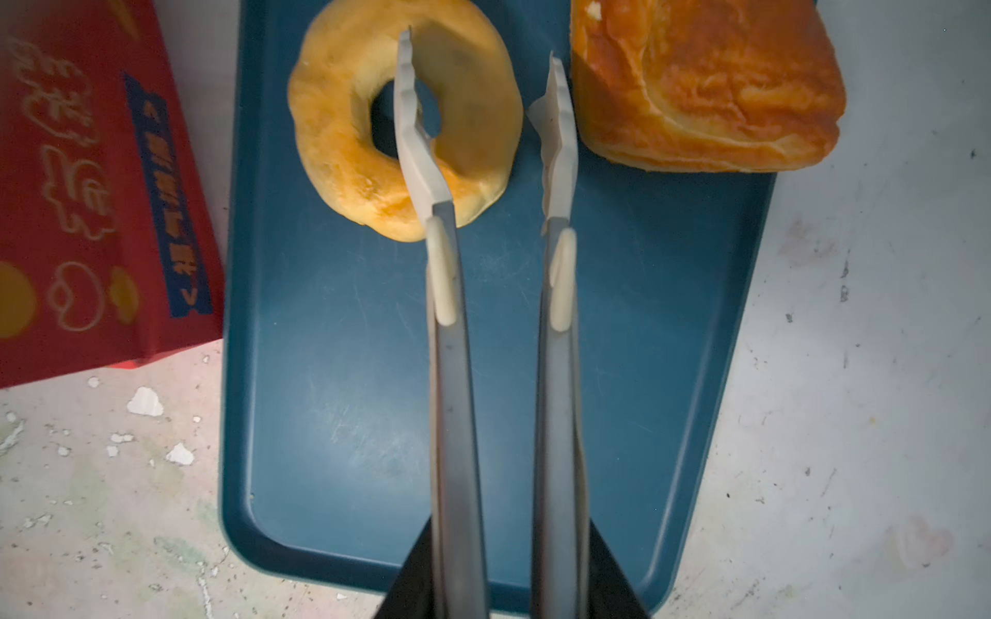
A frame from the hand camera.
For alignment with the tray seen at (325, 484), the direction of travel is left.
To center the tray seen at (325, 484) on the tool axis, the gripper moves 4.2 inches to the left and 3.5 inches down.
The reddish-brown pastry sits 6.6 inches from the gripper's fingertips.
